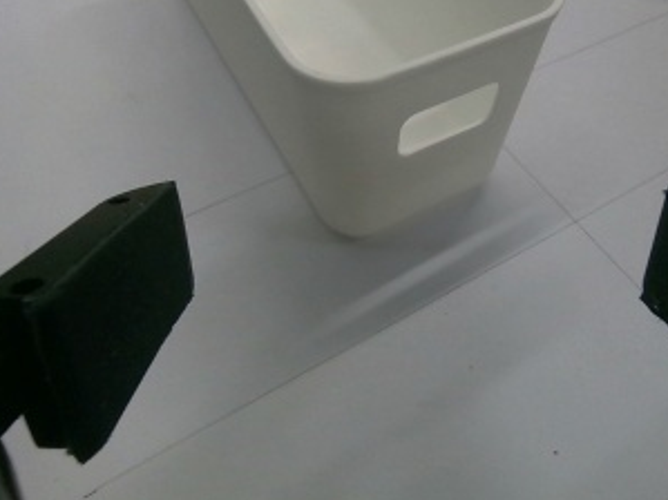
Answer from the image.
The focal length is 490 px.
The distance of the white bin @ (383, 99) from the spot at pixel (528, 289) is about 107 mm.
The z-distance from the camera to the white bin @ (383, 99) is 141 mm.
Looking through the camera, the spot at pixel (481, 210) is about 220 mm away.
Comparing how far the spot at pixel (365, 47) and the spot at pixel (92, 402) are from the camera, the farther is the spot at pixel (365, 47).
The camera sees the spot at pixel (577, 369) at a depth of 178 mm.
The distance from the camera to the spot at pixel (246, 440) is 178 mm.
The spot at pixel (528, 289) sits 197 mm from the camera.
